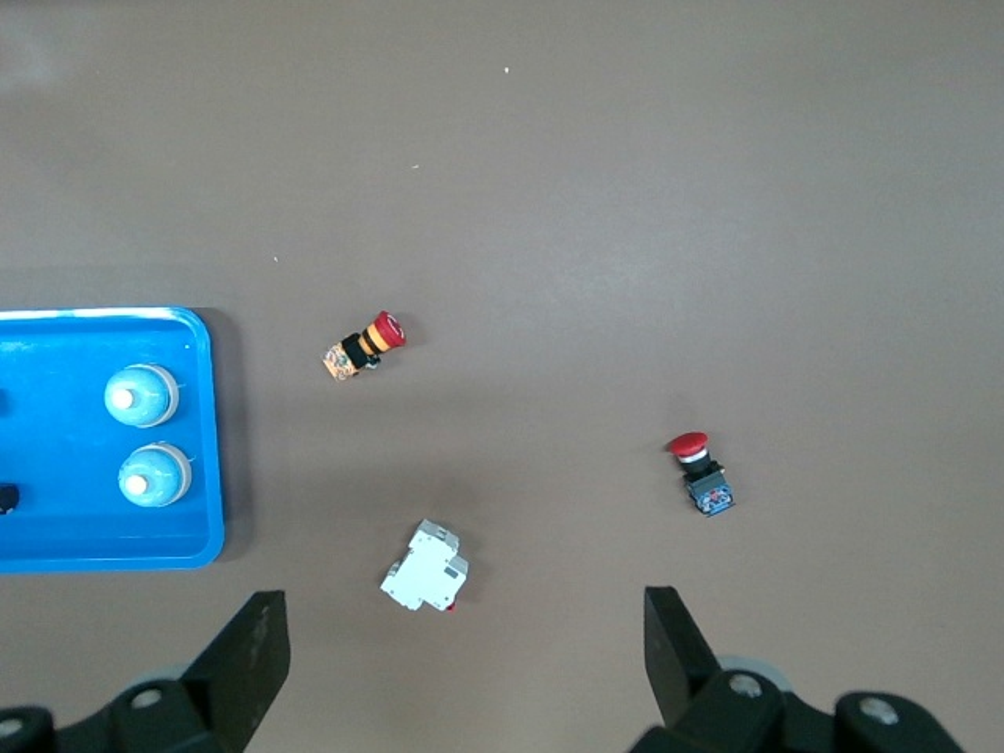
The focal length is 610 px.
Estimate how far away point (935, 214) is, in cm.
58.9
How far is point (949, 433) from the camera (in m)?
0.609
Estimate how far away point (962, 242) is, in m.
0.591
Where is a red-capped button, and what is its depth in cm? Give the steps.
Pixel: (692, 443)
Opposite edges: (671, 450), (706, 438)
Apparent size = sqrt((706 - 671)^2 + (450 - 438)^2) = 37 px
Real size: about 3.6 cm
Depth = focal length * real size / apparent size = 610 * 3.6 / 37 = 59.4 cm
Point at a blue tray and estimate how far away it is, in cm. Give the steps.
Pixel: (65, 447)
Opposite edges: (107, 310), (112, 570)
Apparent size = sqrt((112 - 107)^2 + (570 - 310)^2) = 260 px
Real size: about 26.4 cm
Depth = focal length * real size / apparent size = 610 * 26.4 / 260 = 61.9 cm
